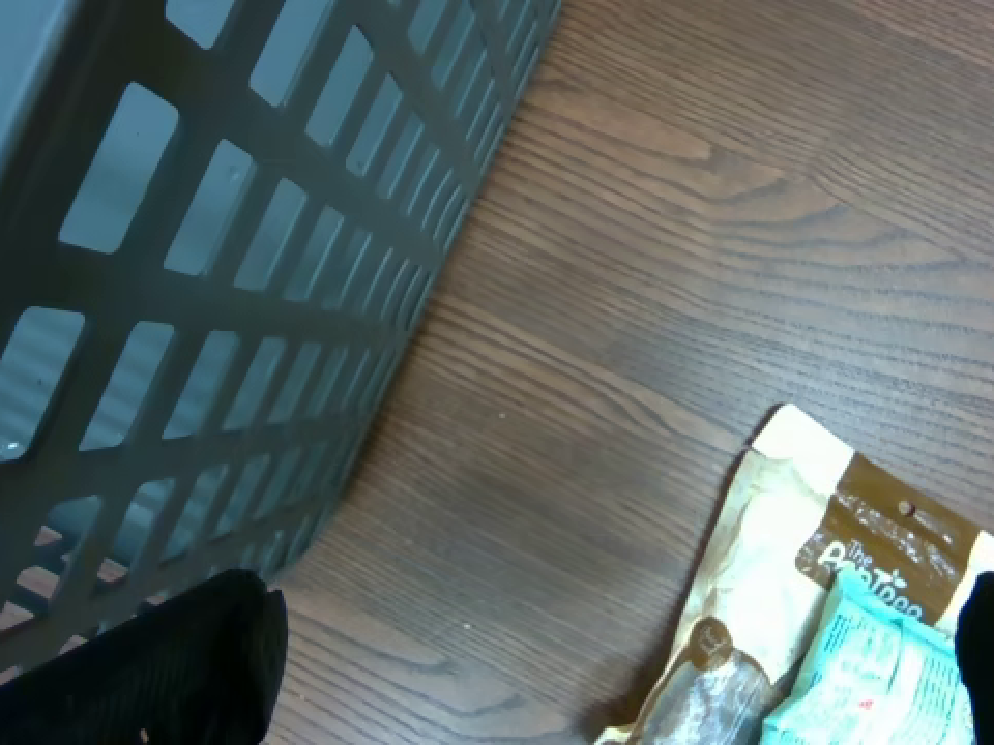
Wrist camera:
Prompt: Which way, up or down in its own camera frame, should the end effector shift to point directly at the grey basket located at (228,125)? Format: JSON
Response: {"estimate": "up"}

Prompt: What's the along-axis gap between the gripper tips and the grey basket (m)? Format: JSON
Response: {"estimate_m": 0.065}

Prompt: Is the grey basket to the gripper's left or to its right? Format: JSON
Response: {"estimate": "left"}

